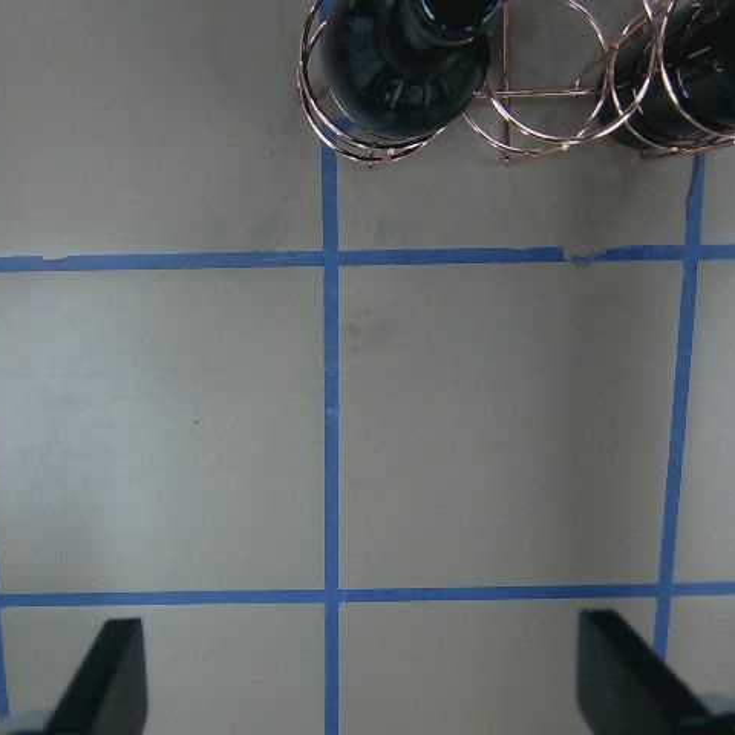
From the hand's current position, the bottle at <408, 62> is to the right.
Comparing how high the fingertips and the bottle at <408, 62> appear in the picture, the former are lower.
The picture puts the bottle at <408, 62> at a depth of 10.4 in.
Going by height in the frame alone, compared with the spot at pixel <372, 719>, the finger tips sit higher.
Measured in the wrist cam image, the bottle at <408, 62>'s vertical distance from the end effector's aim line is 6.4 in up.
